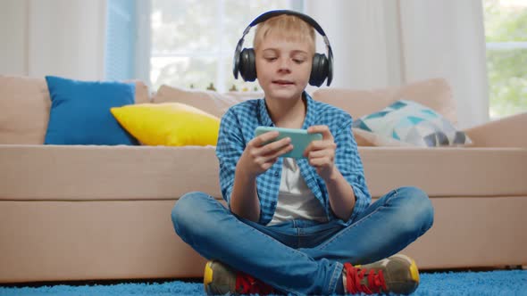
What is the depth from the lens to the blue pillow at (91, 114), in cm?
190.4
